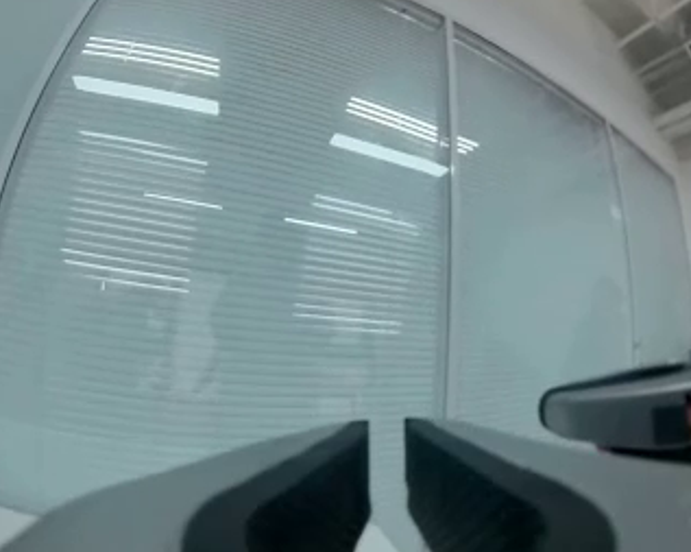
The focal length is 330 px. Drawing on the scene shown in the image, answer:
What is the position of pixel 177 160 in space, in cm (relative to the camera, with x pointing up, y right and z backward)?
(26.7, -39.5, -70.4)

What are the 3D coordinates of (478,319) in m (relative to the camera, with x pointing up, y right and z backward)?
(-0.140, 0.417, -0.982)

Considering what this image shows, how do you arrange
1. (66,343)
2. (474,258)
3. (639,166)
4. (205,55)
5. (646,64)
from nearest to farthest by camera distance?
(66,343) → (205,55) → (474,258) → (639,166) → (646,64)

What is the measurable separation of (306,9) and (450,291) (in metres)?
1.022

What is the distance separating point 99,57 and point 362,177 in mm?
783

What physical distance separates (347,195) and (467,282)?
46.1cm

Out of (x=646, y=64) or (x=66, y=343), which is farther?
(x=646, y=64)

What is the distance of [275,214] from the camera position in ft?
2.558

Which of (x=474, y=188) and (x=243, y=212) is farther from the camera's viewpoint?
(x=474, y=188)

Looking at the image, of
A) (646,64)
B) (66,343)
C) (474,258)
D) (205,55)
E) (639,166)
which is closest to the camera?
(66,343)

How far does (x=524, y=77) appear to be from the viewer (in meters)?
1.291

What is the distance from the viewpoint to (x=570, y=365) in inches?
44.59

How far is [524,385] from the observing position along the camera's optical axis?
1.024 metres

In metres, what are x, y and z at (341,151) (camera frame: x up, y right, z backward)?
(0.343, -0.014, -0.870)

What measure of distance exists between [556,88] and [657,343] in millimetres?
1604

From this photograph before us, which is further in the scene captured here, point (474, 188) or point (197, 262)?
point (474, 188)

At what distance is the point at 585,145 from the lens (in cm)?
141.5

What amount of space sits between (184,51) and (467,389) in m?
1.259

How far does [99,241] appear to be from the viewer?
2.041 feet

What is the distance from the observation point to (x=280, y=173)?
79.7 cm

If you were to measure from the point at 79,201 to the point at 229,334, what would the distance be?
1.475 ft

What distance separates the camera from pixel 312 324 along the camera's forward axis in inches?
30.77

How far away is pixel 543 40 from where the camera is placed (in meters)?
1.454
